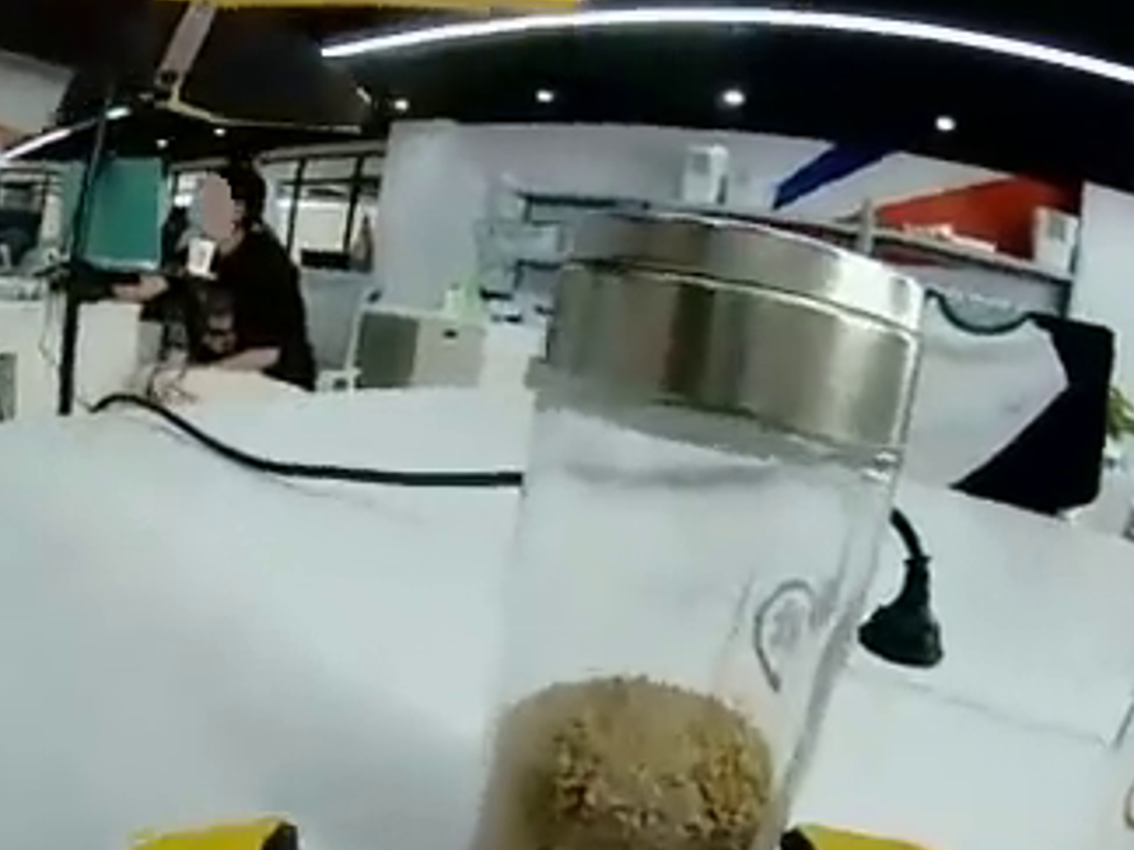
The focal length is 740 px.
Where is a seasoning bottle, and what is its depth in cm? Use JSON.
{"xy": [729, 365], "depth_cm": 8.1}
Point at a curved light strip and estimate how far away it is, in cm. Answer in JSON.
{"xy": [736, 15], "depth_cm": 297.0}
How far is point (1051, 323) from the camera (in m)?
0.79
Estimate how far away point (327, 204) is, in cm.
506.1
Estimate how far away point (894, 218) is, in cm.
430.2
